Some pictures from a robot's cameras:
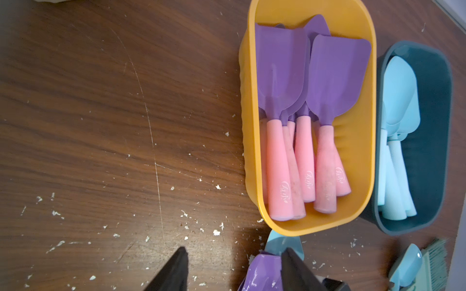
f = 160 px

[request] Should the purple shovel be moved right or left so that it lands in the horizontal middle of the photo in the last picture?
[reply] left
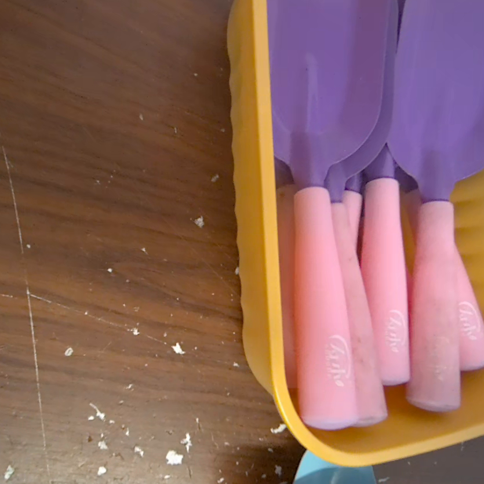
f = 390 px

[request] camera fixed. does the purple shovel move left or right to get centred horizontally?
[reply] left
